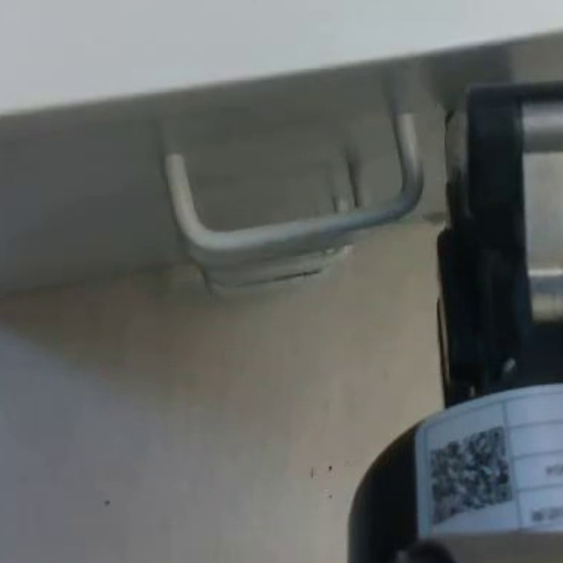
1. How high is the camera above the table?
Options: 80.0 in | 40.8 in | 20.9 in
20.9 in
